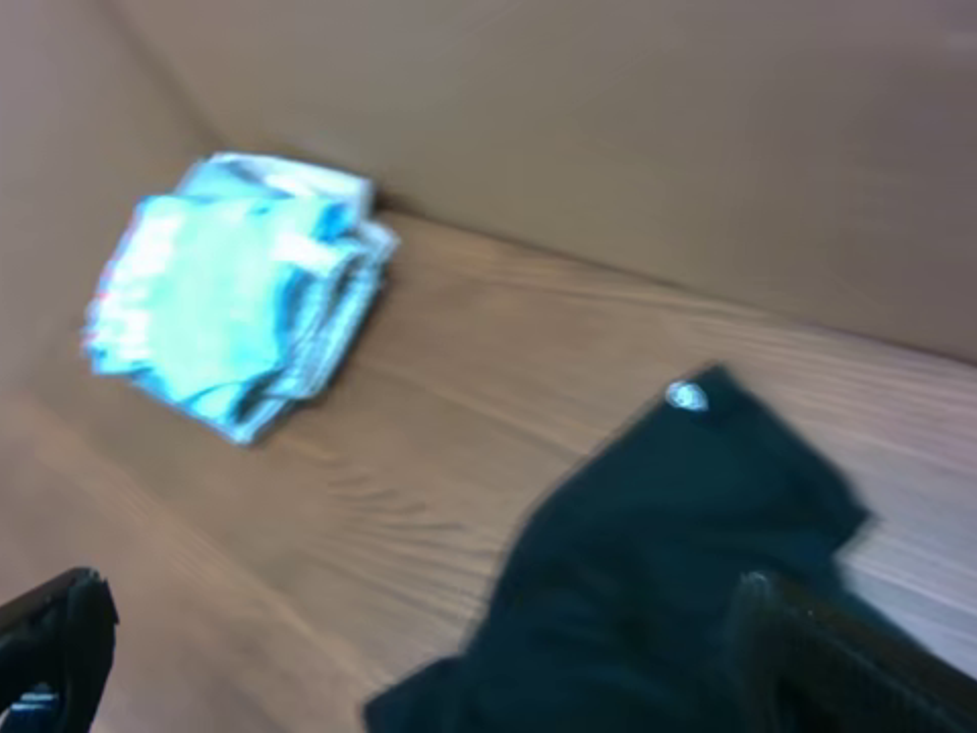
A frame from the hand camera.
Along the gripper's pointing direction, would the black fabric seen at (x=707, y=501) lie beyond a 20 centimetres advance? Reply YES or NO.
YES.
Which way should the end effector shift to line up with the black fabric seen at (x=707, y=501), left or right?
right
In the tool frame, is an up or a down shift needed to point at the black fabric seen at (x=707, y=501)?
Down.
